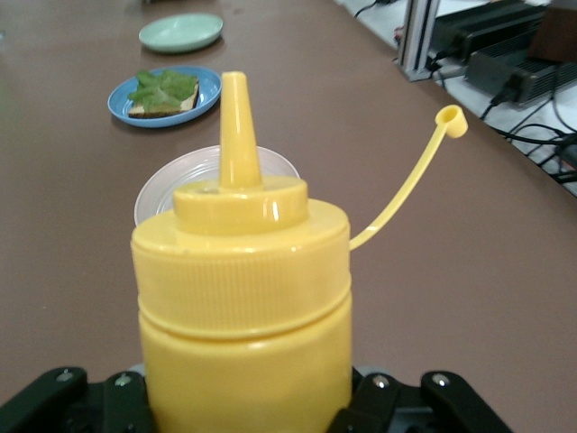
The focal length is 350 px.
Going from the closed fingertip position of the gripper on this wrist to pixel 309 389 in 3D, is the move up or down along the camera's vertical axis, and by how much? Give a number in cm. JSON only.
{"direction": "up", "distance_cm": 2.0}

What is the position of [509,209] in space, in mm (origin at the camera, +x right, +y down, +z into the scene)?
(256, -10, 404)

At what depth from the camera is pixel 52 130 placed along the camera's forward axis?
1.922ft

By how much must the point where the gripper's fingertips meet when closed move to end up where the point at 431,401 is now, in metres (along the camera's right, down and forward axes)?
(0.050, -0.008, -0.066)

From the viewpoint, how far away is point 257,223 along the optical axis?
0.251ft

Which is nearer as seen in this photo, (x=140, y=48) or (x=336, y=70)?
(x=336, y=70)

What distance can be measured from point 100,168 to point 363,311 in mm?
419

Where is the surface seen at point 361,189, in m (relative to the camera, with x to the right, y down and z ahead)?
(0.090, -0.035, 0.440)

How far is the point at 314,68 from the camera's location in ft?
2.283

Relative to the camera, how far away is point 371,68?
2.236ft

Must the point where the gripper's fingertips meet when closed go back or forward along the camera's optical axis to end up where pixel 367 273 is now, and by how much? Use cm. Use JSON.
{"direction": "forward", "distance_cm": 19.0}

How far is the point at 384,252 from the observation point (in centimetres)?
37.1

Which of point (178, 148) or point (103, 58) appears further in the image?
point (103, 58)

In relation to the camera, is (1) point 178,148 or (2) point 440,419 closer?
(2) point 440,419

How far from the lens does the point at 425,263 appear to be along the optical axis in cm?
35.9

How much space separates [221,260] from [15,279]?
417 mm

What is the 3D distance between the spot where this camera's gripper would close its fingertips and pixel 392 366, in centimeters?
17.0

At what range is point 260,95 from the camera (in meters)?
0.629

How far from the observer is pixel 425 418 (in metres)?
0.094

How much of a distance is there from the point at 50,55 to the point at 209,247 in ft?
3.345

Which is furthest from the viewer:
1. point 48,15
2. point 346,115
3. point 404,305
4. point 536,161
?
point 48,15

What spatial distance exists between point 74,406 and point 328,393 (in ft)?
0.235

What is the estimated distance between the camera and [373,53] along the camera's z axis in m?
0.729

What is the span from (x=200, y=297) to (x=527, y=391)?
308 mm

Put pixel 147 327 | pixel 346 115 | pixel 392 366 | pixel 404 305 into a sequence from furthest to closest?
pixel 346 115, pixel 404 305, pixel 392 366, pixel 147 327

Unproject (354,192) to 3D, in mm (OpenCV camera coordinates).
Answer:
(80, -32, 438)

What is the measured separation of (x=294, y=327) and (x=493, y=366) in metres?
0.283
